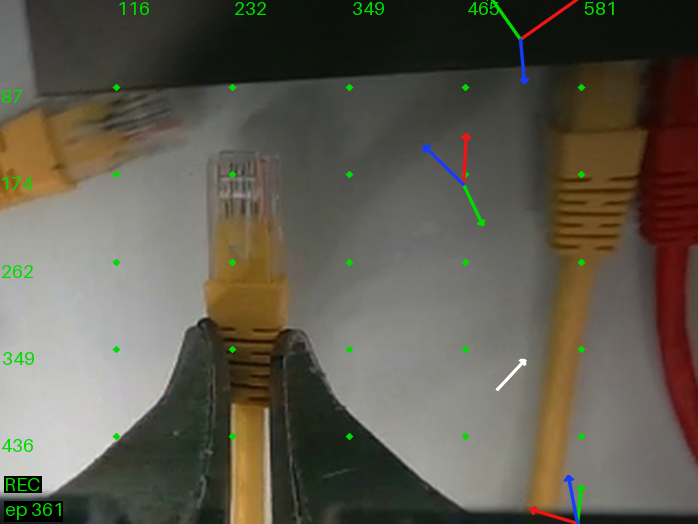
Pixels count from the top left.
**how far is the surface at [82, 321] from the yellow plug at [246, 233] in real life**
approximately 1.8 inches

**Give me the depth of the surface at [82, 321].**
approximately 6.3 inches

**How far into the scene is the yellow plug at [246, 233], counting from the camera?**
approximately 5.3 inches

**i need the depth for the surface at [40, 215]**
approximately 6.0 inches

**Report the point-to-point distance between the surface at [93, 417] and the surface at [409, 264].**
approximately 2.7 inches

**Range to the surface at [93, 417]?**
approximately 6.5 inches

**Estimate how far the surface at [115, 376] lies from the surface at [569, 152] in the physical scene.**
approximately 3.7 inches

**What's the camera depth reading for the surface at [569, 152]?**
approximately 5.8 inches

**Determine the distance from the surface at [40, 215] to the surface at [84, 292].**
approximately 0.7 inches

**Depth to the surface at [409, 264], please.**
approximately 6.3 inches

